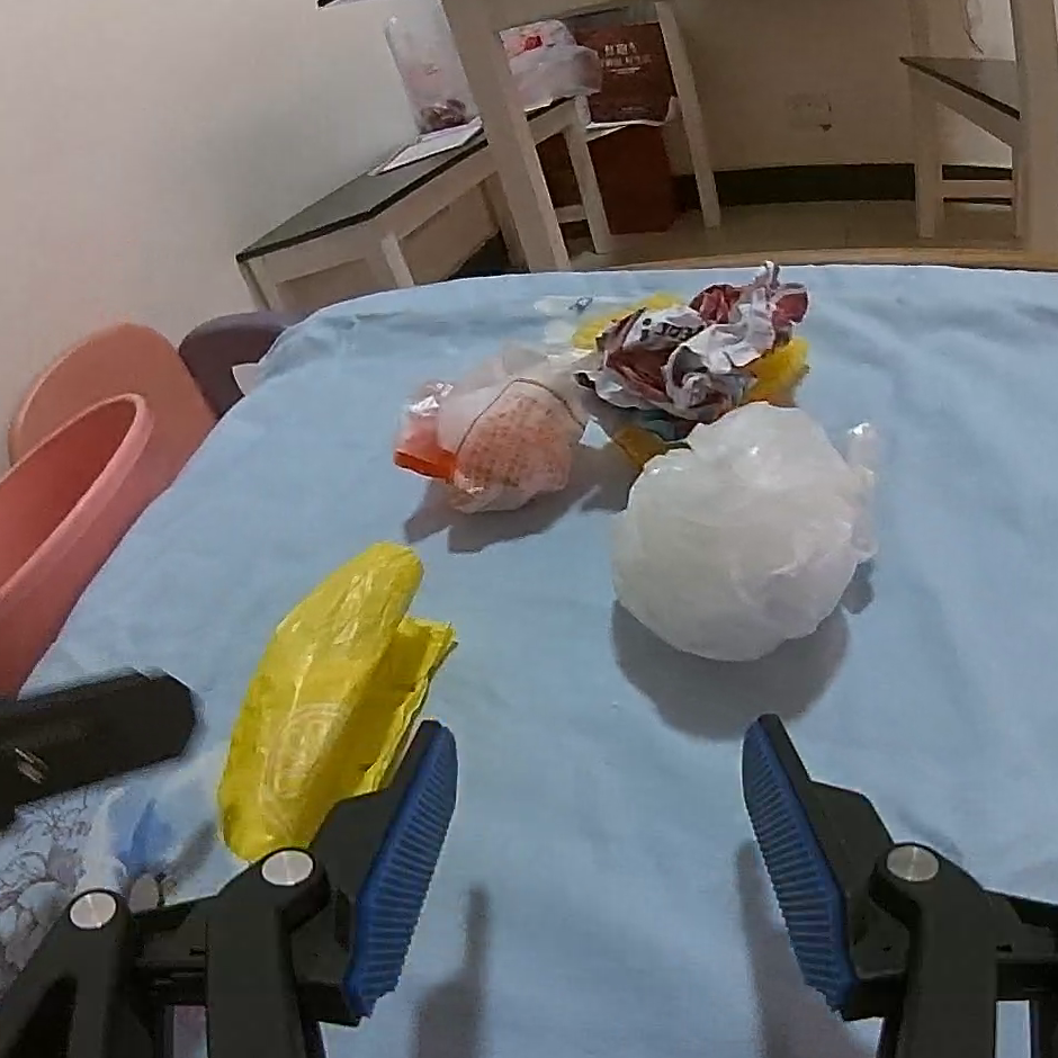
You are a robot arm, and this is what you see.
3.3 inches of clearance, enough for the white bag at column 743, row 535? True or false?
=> true
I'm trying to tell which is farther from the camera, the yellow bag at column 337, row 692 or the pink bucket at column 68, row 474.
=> the pink bucket
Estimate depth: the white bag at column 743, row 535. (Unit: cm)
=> about 14.7 centimeters
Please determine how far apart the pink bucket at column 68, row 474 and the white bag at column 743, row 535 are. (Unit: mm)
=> about 494 millimeters
